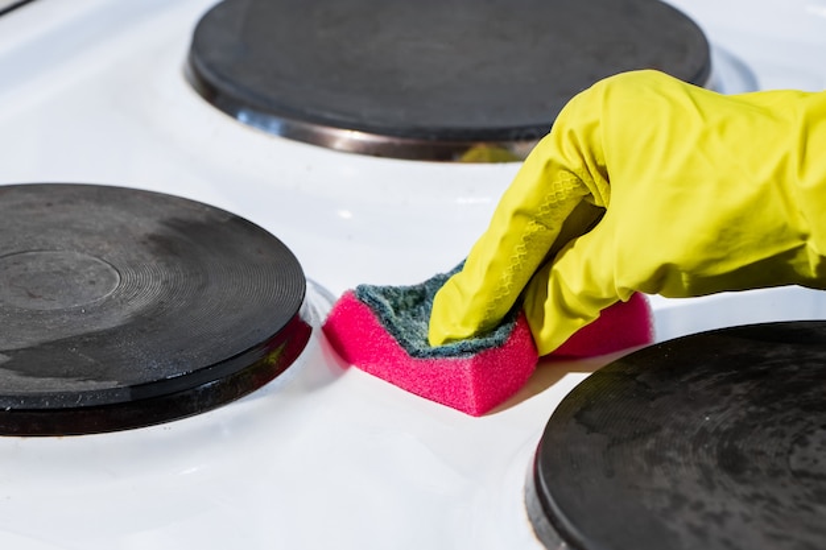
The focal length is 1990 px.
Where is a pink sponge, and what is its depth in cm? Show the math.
Position in the image: (466, 362)
Opposite edges: (329, 340), (648, 340)
Span in pixels = 648 − 329 = 319 px
Physical span ≈ 9.3 cm
Distance from the camera = focal length × physical span ÷ span in pixels = 1990 × 9.3 ÷ 319 = 58.0 cm
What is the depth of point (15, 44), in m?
0.76
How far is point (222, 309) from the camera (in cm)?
57.2
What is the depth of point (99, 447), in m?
0.54
